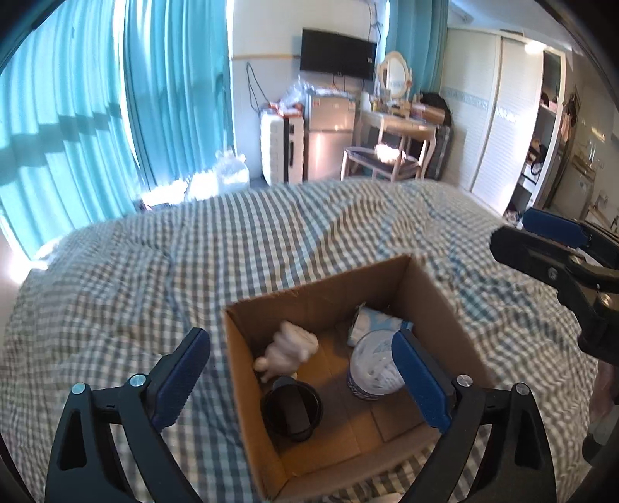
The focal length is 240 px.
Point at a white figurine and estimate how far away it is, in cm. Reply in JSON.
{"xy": [290, 350], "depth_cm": 25.4}
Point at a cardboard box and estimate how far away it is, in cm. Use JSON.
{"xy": [437, 294], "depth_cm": 22.5}
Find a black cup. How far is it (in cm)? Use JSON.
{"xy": [292, 408], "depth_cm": 21.5}
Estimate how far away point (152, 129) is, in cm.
153.3
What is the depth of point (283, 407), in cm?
21.6
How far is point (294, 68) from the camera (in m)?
1.520
